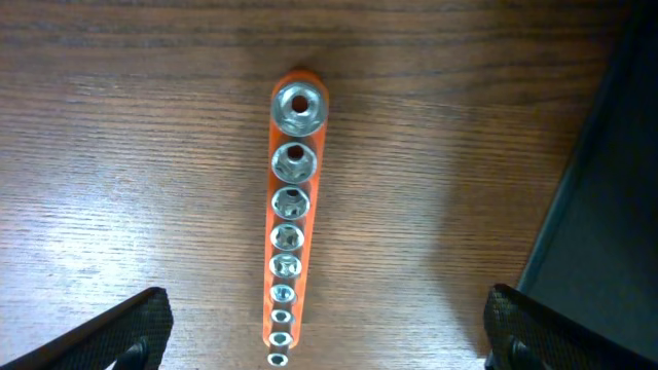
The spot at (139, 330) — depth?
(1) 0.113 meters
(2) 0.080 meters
(2) 0.080 meters
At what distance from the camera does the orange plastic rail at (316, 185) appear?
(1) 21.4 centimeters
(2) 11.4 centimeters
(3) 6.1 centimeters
(2) 11.4 centimeters
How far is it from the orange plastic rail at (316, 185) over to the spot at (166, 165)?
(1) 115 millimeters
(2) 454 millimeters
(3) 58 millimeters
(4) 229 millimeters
(3) 58 millimeters
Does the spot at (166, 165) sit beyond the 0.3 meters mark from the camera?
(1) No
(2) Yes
(1) No
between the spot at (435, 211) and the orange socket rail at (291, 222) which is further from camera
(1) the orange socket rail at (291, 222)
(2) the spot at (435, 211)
(2) the spot at (435, 211)
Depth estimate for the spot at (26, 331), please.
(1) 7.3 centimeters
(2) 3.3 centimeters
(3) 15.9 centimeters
(3) 15.9 centimeters
